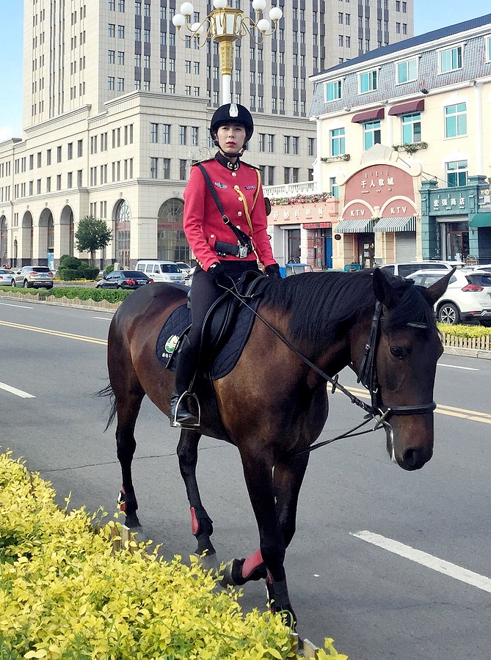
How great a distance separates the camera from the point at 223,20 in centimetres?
2034

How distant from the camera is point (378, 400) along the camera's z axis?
12.1 ft

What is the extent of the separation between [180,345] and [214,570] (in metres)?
1.42

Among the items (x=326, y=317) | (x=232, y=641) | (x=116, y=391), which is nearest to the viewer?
(x=232, y=641)

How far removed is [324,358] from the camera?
4.08 meters

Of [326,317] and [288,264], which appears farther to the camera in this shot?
[288,264]

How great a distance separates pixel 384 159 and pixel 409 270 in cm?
1885

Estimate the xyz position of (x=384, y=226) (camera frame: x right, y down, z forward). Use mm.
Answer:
(8123, -6049, 44750)

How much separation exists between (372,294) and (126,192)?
75.9 meters

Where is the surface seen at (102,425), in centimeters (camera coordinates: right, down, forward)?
(-180, 120, 966)

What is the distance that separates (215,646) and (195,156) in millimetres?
76319

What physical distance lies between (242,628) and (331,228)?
49274mm

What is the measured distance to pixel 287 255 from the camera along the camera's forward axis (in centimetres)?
5550

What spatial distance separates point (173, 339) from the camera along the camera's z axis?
5.06m

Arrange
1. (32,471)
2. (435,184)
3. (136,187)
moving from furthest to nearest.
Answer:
1. (136,187)
2. (435,184)
3. (32,471)

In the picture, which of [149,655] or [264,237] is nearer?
[149,655]

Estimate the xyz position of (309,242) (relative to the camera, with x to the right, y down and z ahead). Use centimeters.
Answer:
(439, -603, 5278)

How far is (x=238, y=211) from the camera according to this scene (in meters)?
4.90

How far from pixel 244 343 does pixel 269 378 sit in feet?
0.98

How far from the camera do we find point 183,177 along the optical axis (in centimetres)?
7900

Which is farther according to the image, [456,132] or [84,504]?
[456,132]

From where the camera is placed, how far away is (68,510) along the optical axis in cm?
595

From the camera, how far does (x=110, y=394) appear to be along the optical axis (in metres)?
6.57
